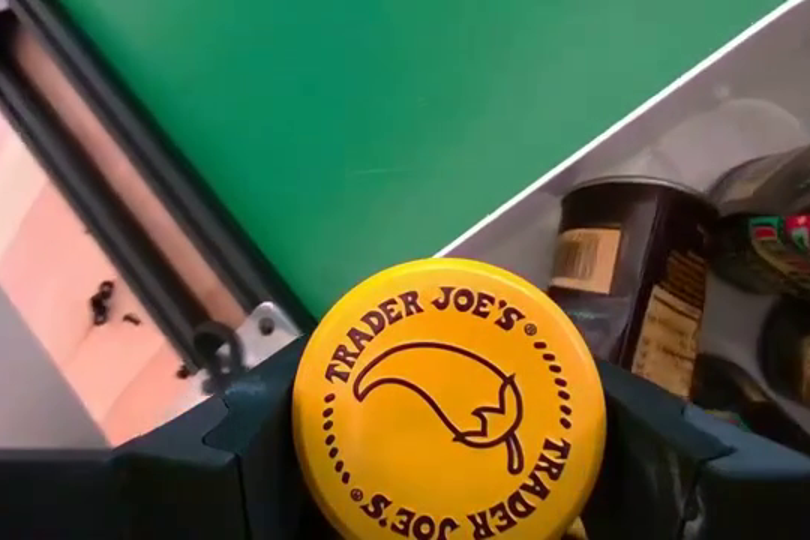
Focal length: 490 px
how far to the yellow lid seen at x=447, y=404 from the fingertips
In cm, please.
around 4.0 cm
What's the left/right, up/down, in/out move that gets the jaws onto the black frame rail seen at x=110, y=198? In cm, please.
16.2 cm to the left, 0.2 cm up and 17.9 cm forward
